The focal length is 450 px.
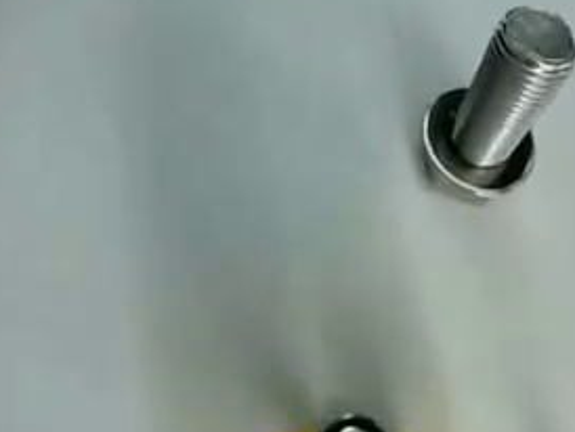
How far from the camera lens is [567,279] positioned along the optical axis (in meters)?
0.122

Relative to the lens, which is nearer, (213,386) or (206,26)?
(213,386)

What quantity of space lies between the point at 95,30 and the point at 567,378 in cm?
23.3

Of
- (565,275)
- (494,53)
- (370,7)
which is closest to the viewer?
(494,53)

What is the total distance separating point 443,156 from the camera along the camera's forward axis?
125mm

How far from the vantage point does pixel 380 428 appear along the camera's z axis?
114 millimetres

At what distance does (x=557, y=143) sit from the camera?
0.137 m

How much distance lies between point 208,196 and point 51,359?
8.1 centimetres

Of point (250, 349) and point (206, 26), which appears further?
point (206, 26)

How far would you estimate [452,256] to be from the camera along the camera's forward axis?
13.0 cm

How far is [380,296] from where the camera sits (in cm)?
12.9

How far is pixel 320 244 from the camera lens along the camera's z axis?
13.6 cm

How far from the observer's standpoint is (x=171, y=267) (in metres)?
0.140

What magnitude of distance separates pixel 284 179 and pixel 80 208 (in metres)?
0.076

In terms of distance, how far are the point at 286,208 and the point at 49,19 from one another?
16.5 cm

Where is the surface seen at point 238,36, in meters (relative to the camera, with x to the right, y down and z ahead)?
(-0.021, -0.071, 0.166)

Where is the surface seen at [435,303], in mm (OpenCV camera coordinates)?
(44, 26, 126)

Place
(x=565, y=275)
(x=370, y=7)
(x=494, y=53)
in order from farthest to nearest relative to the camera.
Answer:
1. (x=370, y=7)
2. (x=565, y=275)
3. (x=494, y=53)

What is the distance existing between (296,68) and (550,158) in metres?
0.097

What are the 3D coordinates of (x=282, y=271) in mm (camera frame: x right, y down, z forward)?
(-2, 17, 135)

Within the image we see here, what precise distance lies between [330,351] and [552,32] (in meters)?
0.103

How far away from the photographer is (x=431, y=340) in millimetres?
123

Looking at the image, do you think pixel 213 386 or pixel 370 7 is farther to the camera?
pixel 370 7
